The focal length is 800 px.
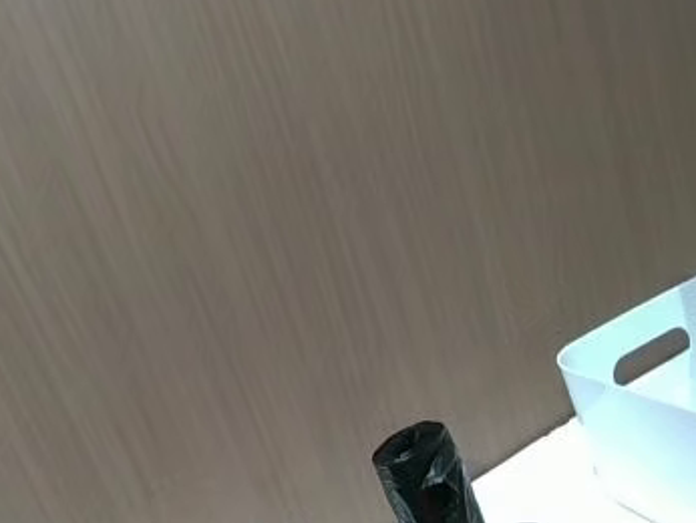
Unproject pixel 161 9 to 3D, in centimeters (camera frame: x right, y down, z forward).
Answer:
(-12.0, -16.2, 51.4)

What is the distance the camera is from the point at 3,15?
0.470 meters

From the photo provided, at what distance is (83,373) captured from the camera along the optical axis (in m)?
0.507

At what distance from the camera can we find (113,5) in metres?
0.500

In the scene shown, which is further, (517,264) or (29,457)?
(517,264)

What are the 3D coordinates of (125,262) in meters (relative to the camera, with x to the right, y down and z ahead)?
(-0.146, 0.001, 0.515)

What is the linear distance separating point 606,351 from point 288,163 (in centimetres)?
27.2

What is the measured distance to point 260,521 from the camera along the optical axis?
0.576 metres

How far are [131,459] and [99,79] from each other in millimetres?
251

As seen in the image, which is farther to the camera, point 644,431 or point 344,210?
point 344,210

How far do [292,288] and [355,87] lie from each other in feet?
0.501

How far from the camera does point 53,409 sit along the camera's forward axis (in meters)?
0.500

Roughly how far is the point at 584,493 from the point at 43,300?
415mm

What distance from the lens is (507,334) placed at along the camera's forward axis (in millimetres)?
669

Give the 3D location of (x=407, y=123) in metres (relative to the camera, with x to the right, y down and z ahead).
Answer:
(0.044, -0.103, 0.607)

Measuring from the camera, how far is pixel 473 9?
0.626 meters

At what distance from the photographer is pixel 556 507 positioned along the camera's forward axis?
1.944 ft

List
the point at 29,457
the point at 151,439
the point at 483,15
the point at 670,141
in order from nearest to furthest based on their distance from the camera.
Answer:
the point at 29,457
the point at 151,439
the point at 483,15
the point at 670,141

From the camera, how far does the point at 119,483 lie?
0.524 metres

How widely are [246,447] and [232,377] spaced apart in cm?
5.4

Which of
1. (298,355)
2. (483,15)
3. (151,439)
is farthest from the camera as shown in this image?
(483,15)

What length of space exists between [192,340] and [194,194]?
10.0 centimetres
